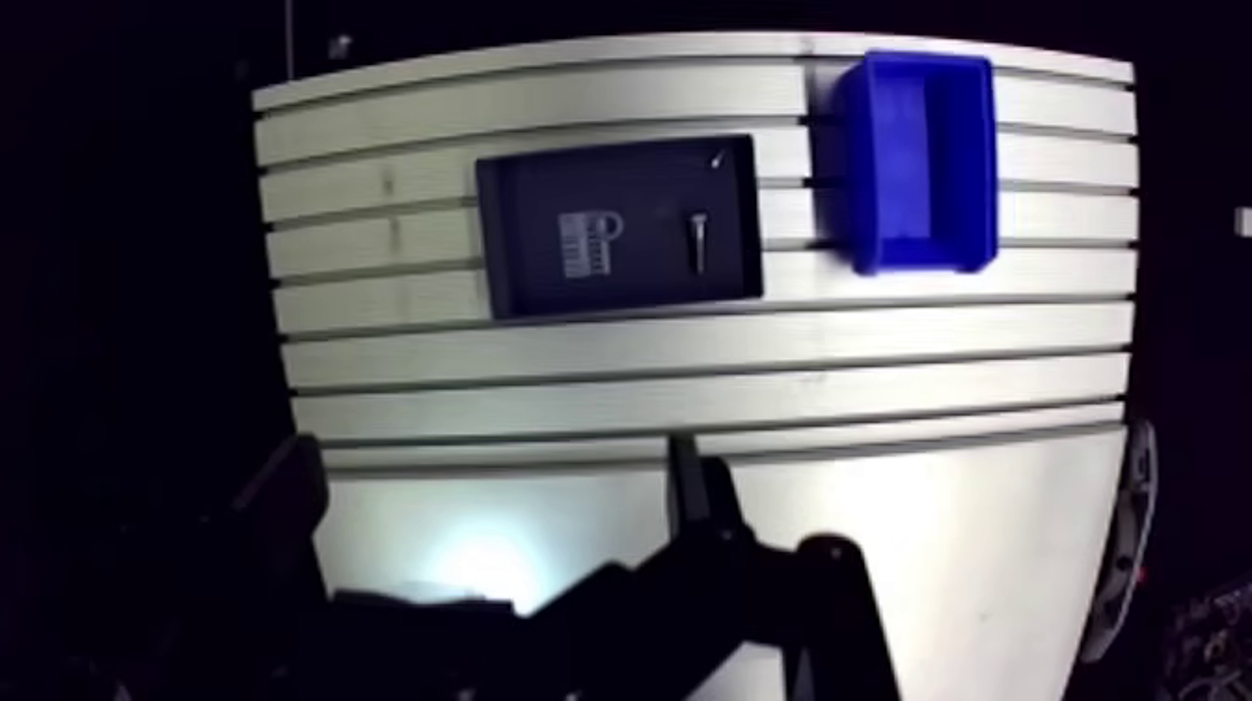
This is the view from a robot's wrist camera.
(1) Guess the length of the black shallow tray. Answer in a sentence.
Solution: It's 8.1 inches long.
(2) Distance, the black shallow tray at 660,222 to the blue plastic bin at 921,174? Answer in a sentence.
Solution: The distance is about 8.7 inches.
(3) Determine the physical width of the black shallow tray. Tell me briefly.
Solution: 5.0 inches or so.
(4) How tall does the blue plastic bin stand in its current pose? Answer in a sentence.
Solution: It stands 2.9 inches high.
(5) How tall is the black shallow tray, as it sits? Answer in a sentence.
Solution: Its top is 1.2 inches up.
